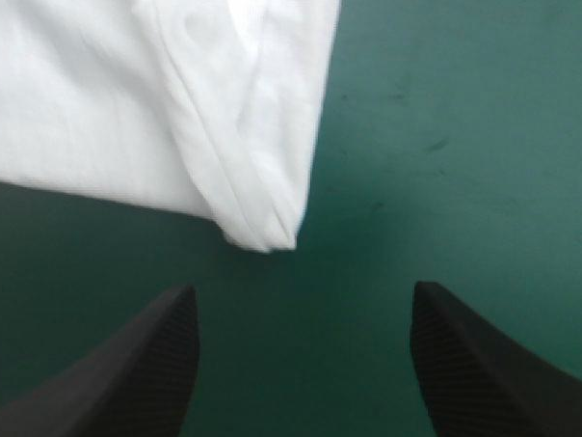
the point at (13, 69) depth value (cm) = 16.6
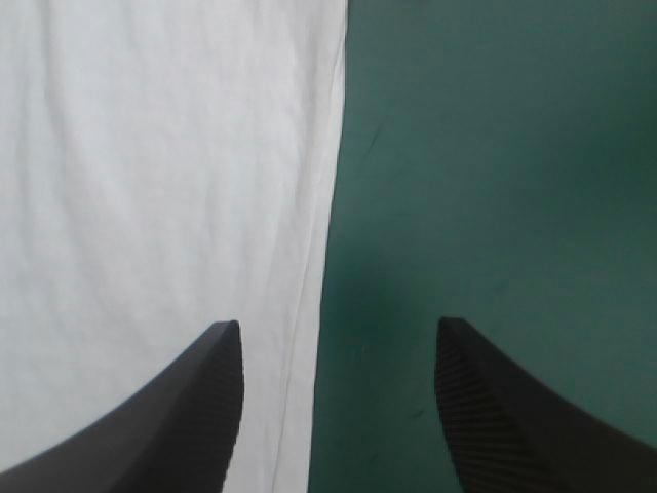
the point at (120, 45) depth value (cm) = 29.1
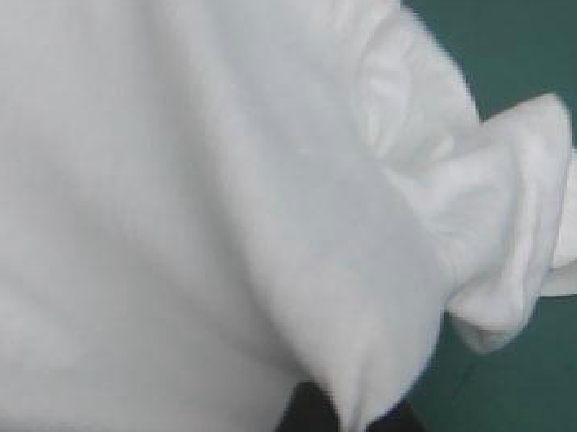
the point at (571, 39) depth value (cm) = 30.3
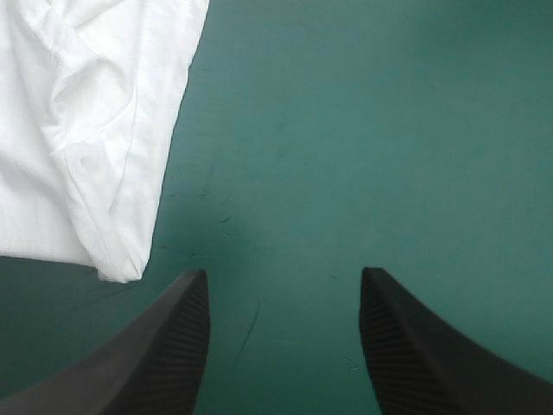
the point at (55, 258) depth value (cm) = 26.3
